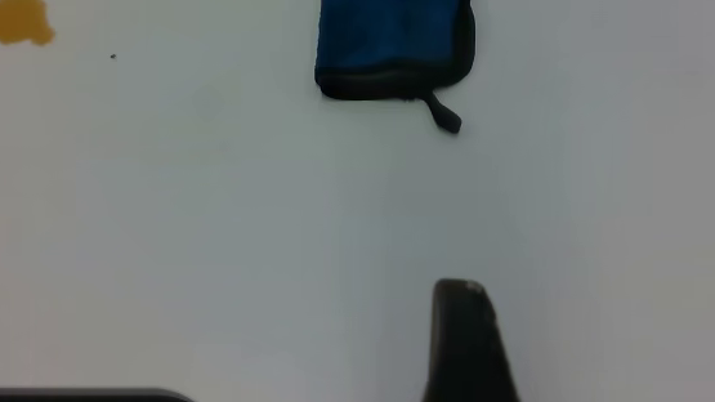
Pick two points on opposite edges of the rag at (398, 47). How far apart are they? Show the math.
Actual span ≈ 11.4 cm
Opposite edges: (317, 40), (475, 54)
Span in pixels = √((475 − 317)² + (54 − 40)²) = 159 px
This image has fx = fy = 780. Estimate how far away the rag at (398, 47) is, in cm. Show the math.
Distance from the camera = focal length × actual span ÷ span in pixels = 780 × 11.4 ÷ 159 = 55.9 cm
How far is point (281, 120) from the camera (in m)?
0.56
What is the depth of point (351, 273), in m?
0.49
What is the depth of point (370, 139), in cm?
54.5
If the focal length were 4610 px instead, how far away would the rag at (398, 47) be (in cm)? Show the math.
Distance from the camera = focal length × actual span ÷ span in pixels = 4610 × 11.4 ÷ 159 = 330.5 cm
